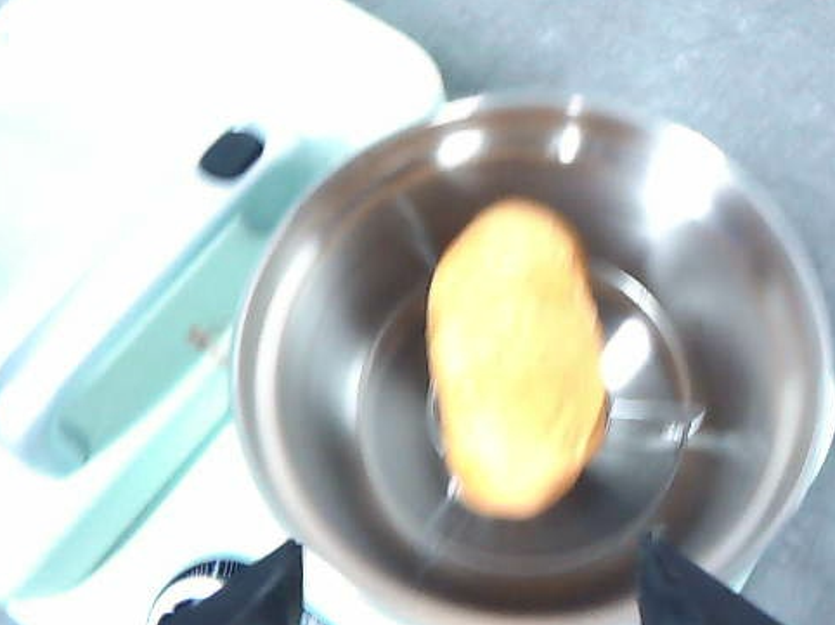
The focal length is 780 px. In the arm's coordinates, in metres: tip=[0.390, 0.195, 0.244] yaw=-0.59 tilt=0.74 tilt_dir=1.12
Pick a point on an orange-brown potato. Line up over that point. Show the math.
Orange-brown potato: pixel (511, 322)
Where the gripper would land: (501, 603)
Error right in the image ≈ 0.003 m
Error up in the image ≈ 0.072 m
Image right, in the arm's axes = (cos(yaw), sin(yaw)) = (cos(-0.59), sin(-0.59)) = (0.831, -0.556)
Image up, in the arm's axes = (-sin(yaw), cos(yaw)) = (0.556, 0.831)
Move = error right × image right + error up × image up = 0.003 × (0.831, -0.556) + 0.072 × (0.556, 0.831) = (0.043, 0.058) m
New position = tip + move = (0.390, 0.195) + (0.043, 0.058) = (0.433, 0.253) m
Distance to move = √(0.043² + 0.058²) = 0.072 m
Lined up already (within 0.02 m)? 0.072 ≥ 0.02, so no
